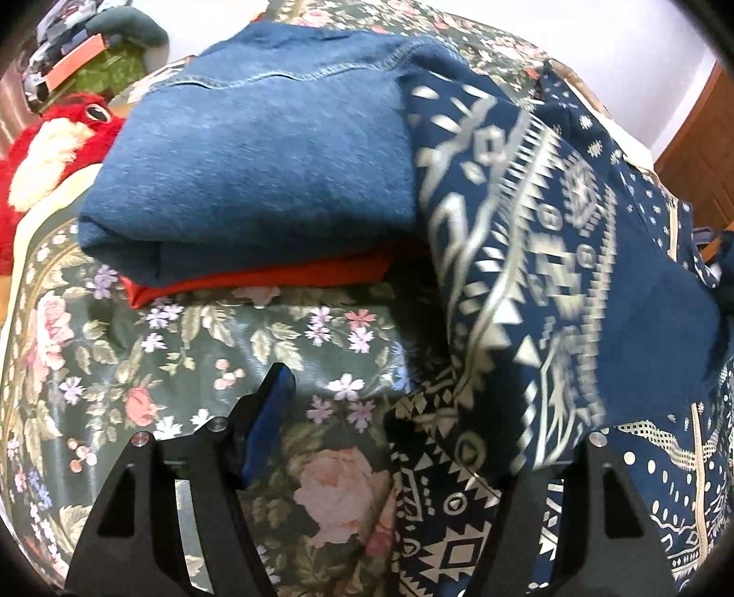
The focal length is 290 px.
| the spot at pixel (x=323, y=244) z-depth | 119 millimeters |
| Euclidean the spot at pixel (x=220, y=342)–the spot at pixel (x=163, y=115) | 122 millimeters |
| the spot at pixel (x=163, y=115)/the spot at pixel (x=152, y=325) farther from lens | the spot at pixel (x=152, y=325) |
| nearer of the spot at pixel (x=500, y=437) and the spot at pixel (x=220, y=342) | the spot at pixel (x=500, y=437) |
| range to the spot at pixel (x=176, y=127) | 87 millimeters |
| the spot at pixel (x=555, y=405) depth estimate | 66 millimeters |
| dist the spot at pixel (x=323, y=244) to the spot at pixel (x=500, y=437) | 98 millimeters |
